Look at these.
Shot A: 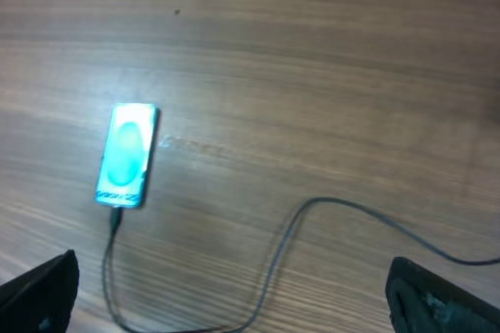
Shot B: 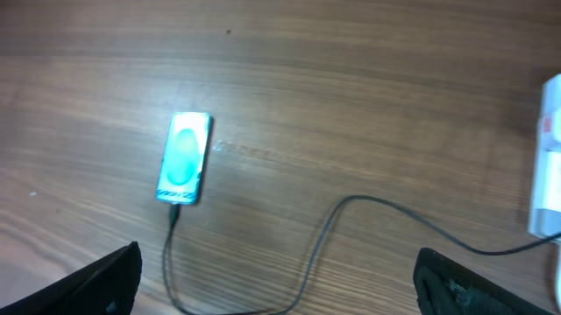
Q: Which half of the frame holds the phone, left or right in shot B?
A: left
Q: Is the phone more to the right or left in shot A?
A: left
